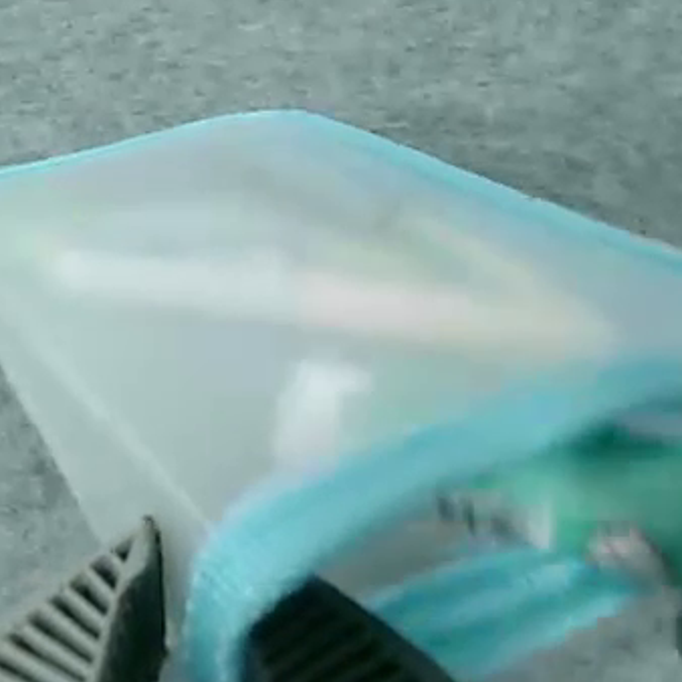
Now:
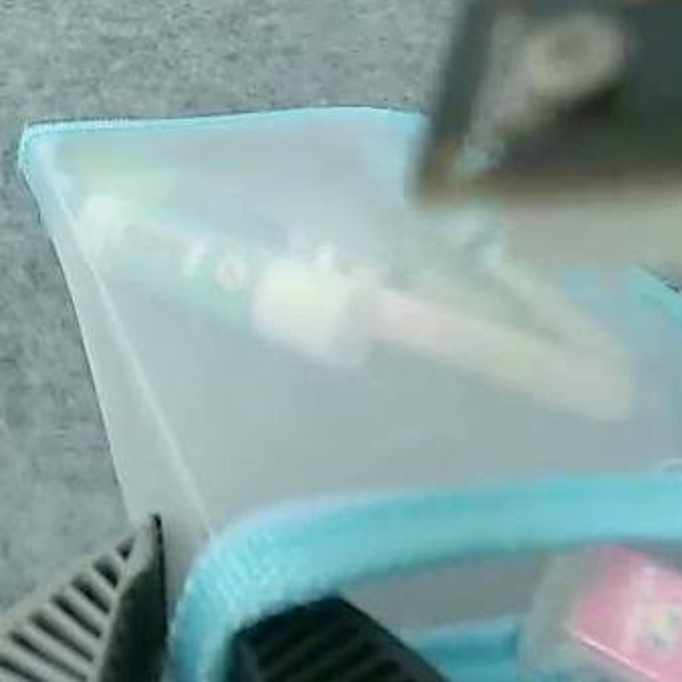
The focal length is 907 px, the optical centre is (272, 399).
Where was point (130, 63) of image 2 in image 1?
[13, 89]
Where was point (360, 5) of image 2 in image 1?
[240, 17]
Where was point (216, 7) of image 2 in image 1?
[98, 26]
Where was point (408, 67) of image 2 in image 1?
[290, 76]
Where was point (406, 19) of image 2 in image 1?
[286, 28]
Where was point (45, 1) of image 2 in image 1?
out of view
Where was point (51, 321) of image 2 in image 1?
out of view
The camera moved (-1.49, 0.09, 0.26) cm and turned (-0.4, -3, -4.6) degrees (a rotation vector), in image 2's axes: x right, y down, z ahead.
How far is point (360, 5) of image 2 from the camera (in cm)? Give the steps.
Match in image 1: (240, 17)
Lens distortion: small
Without the rotation = (240, 17) rotated by (0.4, 3, 4.6) degrees = (319, 10)
Parallax in x = 319 - 360 = -41 px
Pixels from centre = 319 - 272 = 47 px
Depth = (focal length * move right - pixels from centre * move ahead) / parallax = (907 * (-1.49) - 47 * 0.26) / (-41) = (-1351.43 - 12.22) / (-41) = -1363.65 / (-41) = 33.3 cm
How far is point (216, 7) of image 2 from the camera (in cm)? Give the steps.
Match in image 1: (98, 26)
Lens distortion: small
Without the rotation = (98, 26) rotated by (0.4, 3, 4.6) degrees = (177, 11)
Parallax in x = 177 - 216 = -39 px
Pixels from centre = 177 - 272 = -95 px
Depth = (focal length * move right - pixels from centre * move ahead) / parallax = (907 * (-1.49) - (-95) * 0.26) / (-39) = (-1351.43 - (-24.7)) / (-39) = -1326.73 / (-39) = 34.0 cm
